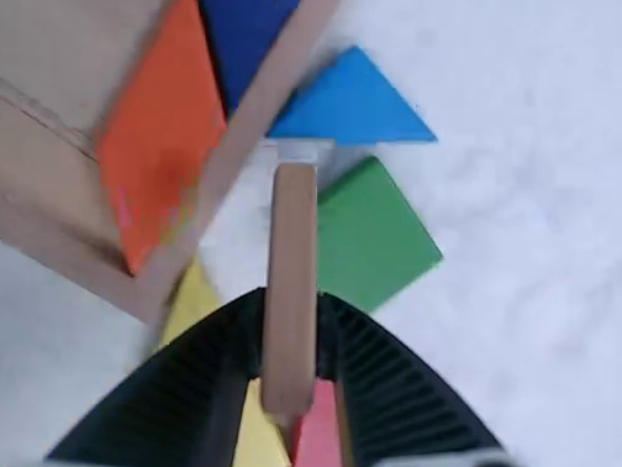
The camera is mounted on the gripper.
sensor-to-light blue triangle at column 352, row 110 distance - 0.150 m
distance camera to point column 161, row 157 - 0.147 m
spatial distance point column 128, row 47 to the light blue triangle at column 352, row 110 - 0.062 m
